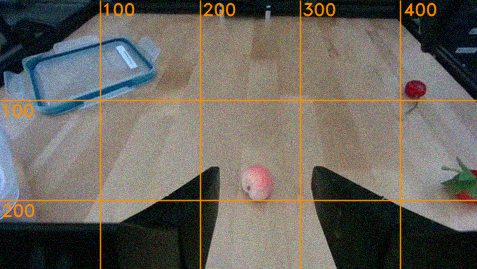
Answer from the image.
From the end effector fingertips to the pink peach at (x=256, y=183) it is 12 centimeters.
